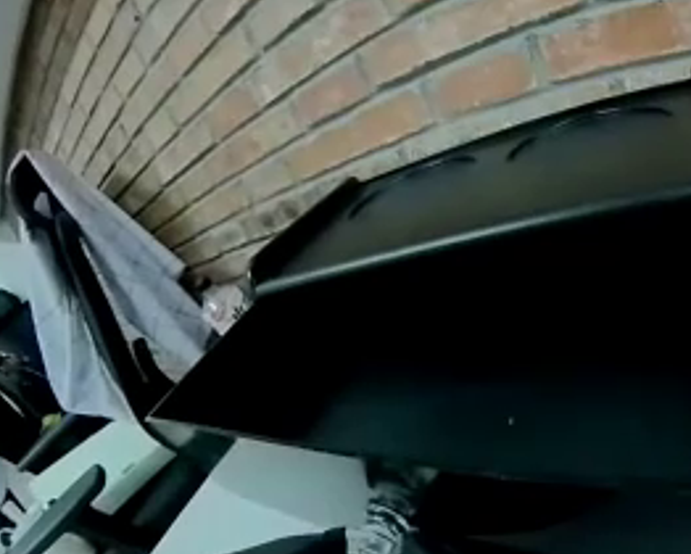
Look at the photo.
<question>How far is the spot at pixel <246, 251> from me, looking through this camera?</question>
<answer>81.1cm</answer>
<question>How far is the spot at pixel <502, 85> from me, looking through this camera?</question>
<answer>38.2cm</answer>
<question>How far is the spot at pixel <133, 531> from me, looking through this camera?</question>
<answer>65.3cm</answer>
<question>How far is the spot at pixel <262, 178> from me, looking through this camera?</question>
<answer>65.7cm</answer>
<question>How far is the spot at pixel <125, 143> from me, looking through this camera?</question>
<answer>82.3cm</answer>
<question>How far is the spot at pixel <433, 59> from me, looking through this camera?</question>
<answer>40.5cm</answer>
